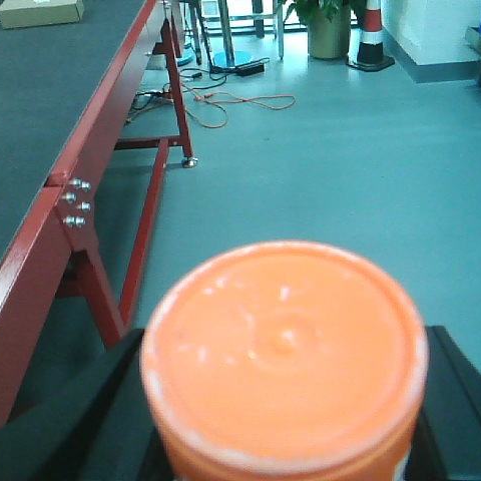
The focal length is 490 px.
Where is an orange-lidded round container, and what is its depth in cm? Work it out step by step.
Location: (284, 346)
Endpoints: (140, 360), (427, 360)
Size in the image = 427 − 140 = 287 px
Real size ≈ 4.9 cm
Depth = focal length × real size / size in the image = 490 × 4.9 / 287 = 8.4 cm
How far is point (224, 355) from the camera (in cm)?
8.6
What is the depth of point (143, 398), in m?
0.10
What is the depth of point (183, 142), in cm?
209.0
